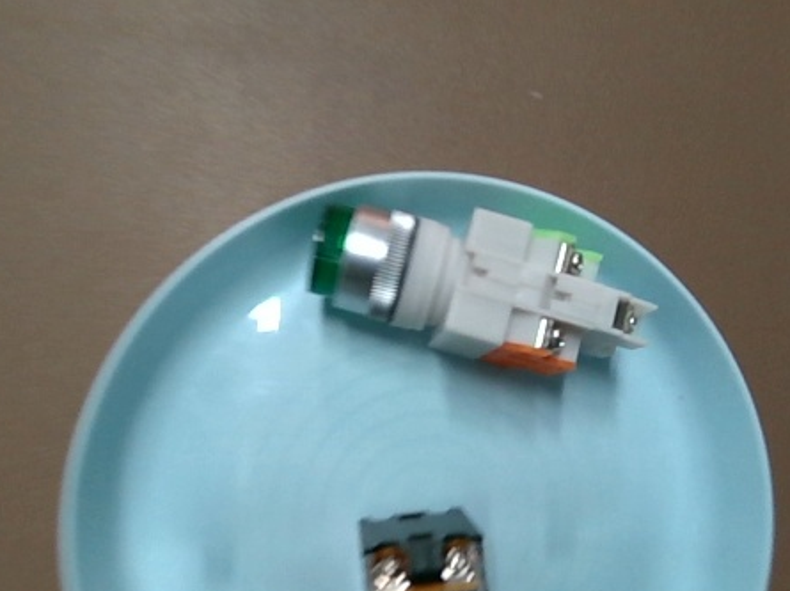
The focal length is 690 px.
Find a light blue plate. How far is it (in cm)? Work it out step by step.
Position in the image: (254, 417)
Edge pixels: (63, 495), (771, 495)
Size in the image = 771 - 63 = 708 px
Actual size ≈ 18.6 cm
Depth = focal length * actual size / size in the image = 690 * 18.6 / 708 = 18.1 cm
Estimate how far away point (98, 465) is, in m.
0.176
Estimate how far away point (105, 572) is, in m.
0.179
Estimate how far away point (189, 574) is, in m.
0.185
